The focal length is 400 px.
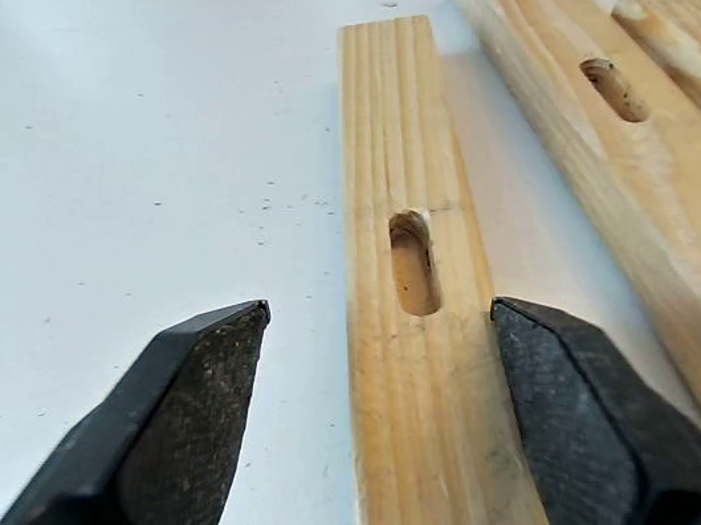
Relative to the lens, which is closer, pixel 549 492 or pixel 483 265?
pixel 549 492

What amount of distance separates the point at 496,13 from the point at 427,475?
0.17m

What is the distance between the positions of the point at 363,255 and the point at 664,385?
0.09 meters

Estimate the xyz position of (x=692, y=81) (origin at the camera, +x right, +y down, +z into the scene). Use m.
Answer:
(0.116, -0.061, 0.134)

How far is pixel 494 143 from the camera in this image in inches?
6.06

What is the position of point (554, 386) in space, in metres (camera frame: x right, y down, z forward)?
(0.035, 0.021, 0.067)

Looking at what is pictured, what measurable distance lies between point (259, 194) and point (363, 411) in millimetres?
98

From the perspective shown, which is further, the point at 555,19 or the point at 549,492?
the point at 555,19

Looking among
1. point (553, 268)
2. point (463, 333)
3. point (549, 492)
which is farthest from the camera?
point (553, 268)

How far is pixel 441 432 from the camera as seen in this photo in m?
0.08

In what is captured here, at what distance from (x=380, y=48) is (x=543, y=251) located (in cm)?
9.6

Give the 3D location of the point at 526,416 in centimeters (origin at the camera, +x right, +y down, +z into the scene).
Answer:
(3.5, 3.1, 7.7)

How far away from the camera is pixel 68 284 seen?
14.7 cm

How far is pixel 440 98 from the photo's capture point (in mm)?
137

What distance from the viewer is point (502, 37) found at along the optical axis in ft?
0.54

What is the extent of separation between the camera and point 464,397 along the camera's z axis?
8.6 centimetres

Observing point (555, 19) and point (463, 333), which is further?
point (555, 19)

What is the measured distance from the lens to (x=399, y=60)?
15.0cm

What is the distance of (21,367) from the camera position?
0.430 feet

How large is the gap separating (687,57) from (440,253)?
12.0 cm

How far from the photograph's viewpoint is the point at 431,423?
8.4 cm

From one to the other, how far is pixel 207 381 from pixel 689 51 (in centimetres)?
18.3

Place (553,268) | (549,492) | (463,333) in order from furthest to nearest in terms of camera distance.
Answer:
(553,268) > (463,333) > (549,492)
